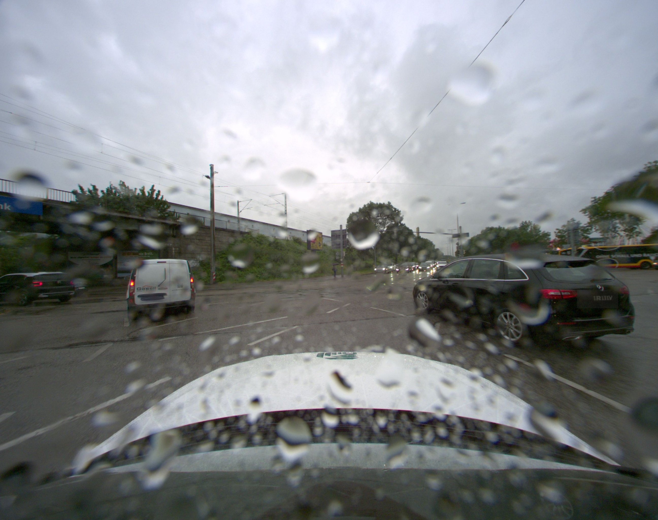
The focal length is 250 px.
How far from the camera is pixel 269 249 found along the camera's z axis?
105ft

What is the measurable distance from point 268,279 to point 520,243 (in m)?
49.8

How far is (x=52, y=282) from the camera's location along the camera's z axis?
1226 centimetres

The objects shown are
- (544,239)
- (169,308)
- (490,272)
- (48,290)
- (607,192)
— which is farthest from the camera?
(544,239)

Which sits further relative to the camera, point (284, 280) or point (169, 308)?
point (284, 280)

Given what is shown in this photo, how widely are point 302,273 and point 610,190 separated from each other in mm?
50654

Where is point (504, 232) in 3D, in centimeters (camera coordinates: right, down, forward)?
(3468, -513, 5007)

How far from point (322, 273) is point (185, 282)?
25.2 meters

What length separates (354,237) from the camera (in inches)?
1759

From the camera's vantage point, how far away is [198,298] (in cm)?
769

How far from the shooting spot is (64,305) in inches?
465

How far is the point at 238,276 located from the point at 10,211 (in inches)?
615

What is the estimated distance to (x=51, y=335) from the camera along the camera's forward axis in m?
5.98

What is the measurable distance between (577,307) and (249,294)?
12.6m

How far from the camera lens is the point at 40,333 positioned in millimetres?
6184

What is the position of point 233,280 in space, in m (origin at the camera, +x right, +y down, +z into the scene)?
(-10.20, 2.16, 24.98)

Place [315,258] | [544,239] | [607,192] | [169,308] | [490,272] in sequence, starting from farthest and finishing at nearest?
[544,239] → [607,192] → [315,258] → [169,308] → [490,272]

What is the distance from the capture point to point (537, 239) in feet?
166

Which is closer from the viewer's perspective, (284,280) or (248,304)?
(248,304)

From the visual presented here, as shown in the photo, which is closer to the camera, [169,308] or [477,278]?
[477,278]

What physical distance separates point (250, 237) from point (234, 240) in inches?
84.1

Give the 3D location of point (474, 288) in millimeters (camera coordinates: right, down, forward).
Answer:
(2854, 593, 4988)

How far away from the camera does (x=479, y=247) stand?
62.9 metres
